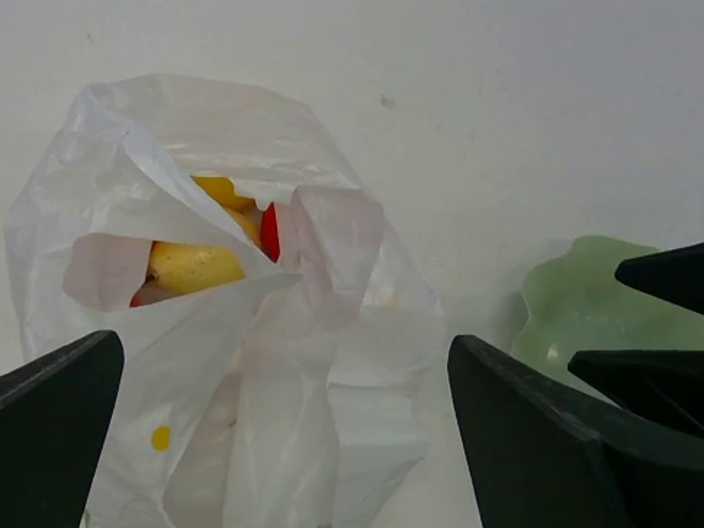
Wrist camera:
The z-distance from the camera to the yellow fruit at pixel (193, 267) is 406 mm.
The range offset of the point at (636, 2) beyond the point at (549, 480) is 647 mm.
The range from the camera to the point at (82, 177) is 278 mm.
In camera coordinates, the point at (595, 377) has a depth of 285 mm.
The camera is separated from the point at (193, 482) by 413 mm.
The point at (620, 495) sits 71 mm from the camera.
